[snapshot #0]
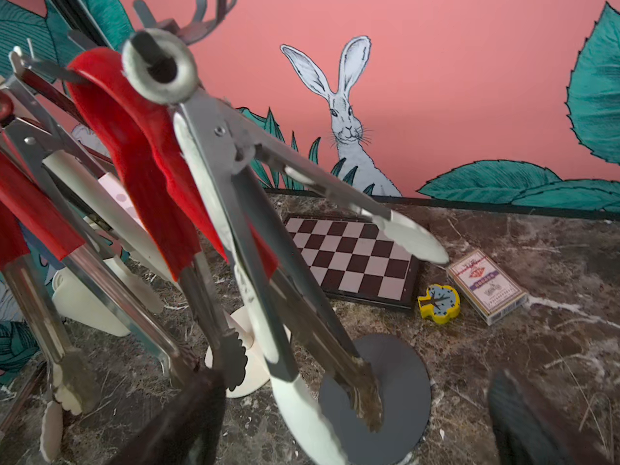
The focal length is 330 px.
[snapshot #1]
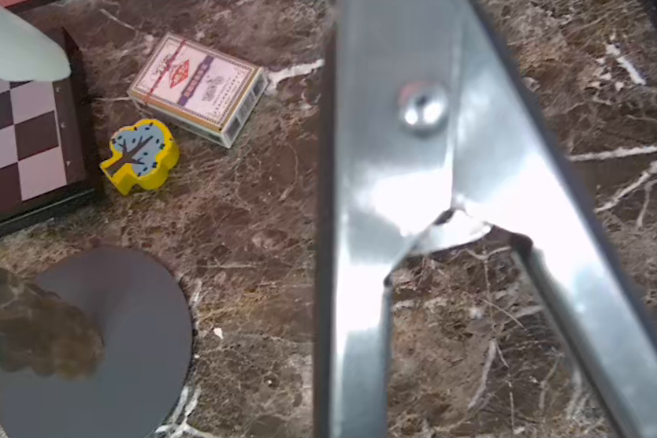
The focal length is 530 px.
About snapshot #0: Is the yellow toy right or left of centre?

right

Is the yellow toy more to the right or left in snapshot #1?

left

